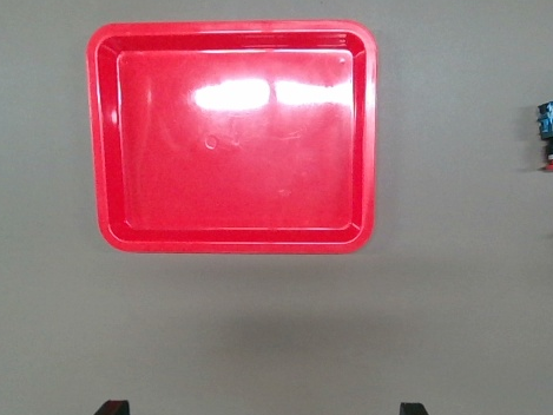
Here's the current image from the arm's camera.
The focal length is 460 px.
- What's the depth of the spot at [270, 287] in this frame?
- Approx. 58.4 cm.
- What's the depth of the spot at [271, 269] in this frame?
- Approx. 58.2 cm.
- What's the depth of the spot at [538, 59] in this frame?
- Approx. 53.1 cm.
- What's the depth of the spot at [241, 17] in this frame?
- Approx. 55.3 cm.
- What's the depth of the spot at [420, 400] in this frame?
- Approx. 58.5 cm.
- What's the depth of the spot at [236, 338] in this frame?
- Approx. 59.5 cm.
